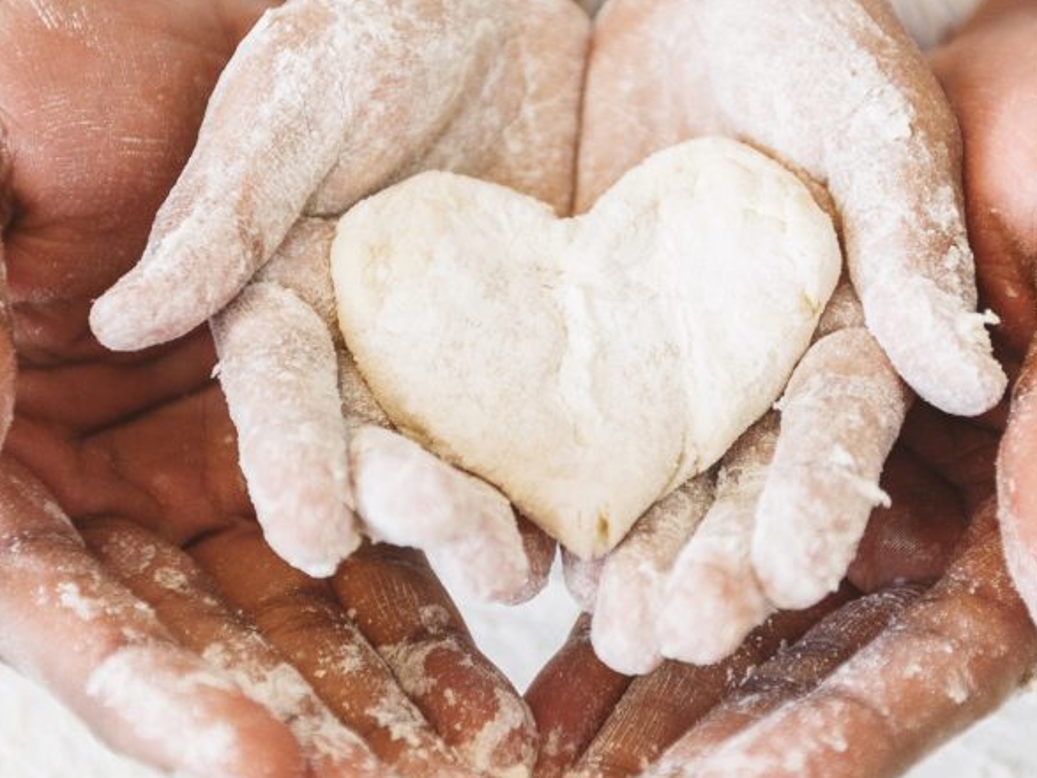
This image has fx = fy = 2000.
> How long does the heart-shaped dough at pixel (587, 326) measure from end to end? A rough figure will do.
It measures roughly 73 mm.
